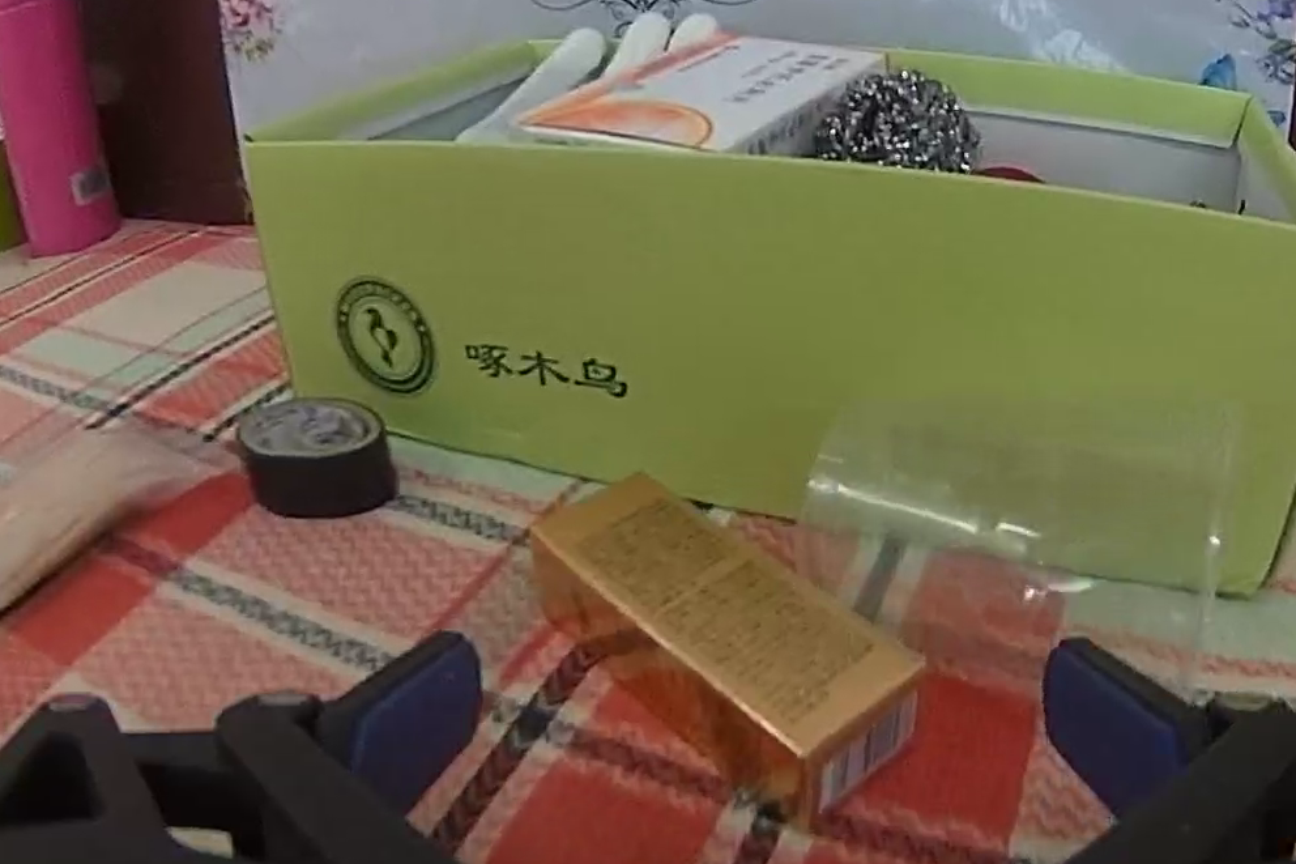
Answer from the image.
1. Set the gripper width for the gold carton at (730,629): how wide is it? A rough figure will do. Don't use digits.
Four centimetres
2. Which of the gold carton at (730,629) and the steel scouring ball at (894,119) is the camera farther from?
The steel scouring ball
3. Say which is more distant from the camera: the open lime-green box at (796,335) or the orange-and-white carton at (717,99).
The orange-and-white carton
